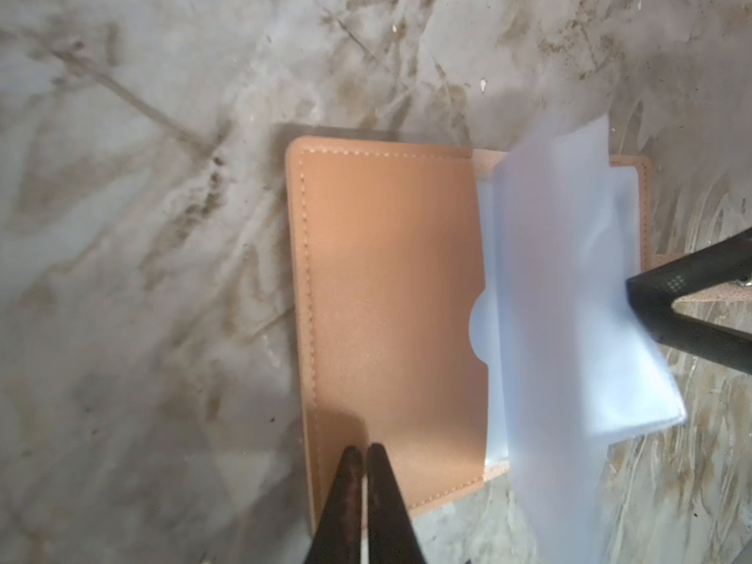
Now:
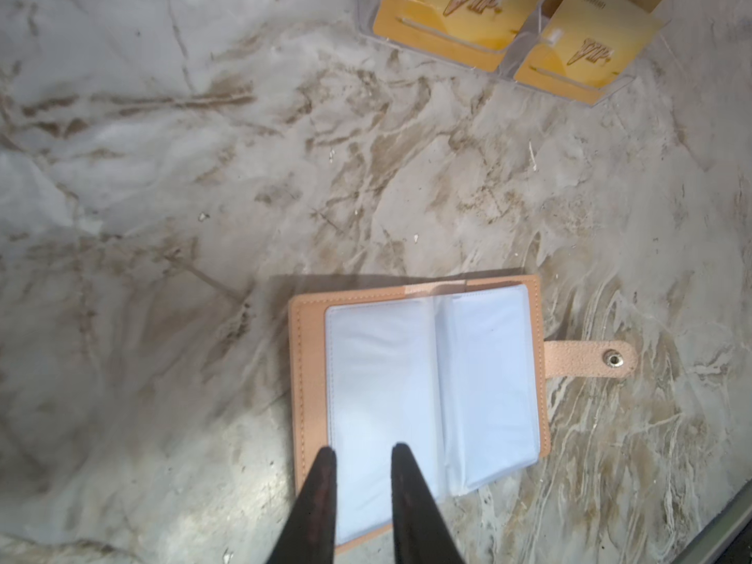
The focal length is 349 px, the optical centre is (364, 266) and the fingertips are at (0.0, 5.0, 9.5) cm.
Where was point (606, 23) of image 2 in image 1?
out of view
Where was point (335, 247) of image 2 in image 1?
[363, 81]
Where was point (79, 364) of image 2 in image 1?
out of view
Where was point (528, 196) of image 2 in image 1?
[630, 46]
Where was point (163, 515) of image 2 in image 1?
[88, 507]
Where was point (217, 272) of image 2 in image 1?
[159, 95]
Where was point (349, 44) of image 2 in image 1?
out of view
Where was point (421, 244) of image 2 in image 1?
[489, 96]
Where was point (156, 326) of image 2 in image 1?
[46, 180]
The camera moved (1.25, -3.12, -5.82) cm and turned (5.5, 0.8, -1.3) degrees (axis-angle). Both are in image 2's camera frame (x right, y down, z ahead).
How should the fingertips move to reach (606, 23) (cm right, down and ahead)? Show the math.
Match in image 1: out of view, so can't triangulate
Depth by eye ≈ 21.0 cm
Right of the camera ≈ 14.6 cm
Down from the camera ≈ -13.8 cm
Offset = (right, down, depth) - fingertips = (14.6, -13.8, 21.0) - (0.0, 5.0, 9.5) = (14.6, -18.8, 11.5) cm
Would closing now pinch that exact spot? no
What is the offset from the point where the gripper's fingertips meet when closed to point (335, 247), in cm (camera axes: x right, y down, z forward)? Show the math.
Match in image 1: (363, 81)
Lens distortion: small
With the camera's turn undone = (363, 81) rotated by (-5.5, -0.8, 1.3) degrees = (362, 122)
Parallax in y = 122 - 247 = -125 px
Pixels from centre = 122 - 266 = -144 px
Depth = (focal length × move down - pixels from centre × move ahead) / parallax = (349 × (-3.12) - (-144) × (-5.82)) / (-125) = (-1088.88 - 838.08) / (-125) = -1926.96 / (-125) = 15.4 cm
Right of the camera = (x - centre x) × depth / focal length = (335 - 364) × 15.4 / 349 = -1.3 cm
Down from the camera = (y - centre y) × depth / focal length = (247 - 266) × 15.4 / 349 = -0.8 cm
Offset = (right, down, depth) - fingertips = (-1.3, -0.8, 15.4) - (0.0, 5.0, 9.5) = (-1.3, -5.8, 5.9) cm
Would closing now pinch that exact spot? no
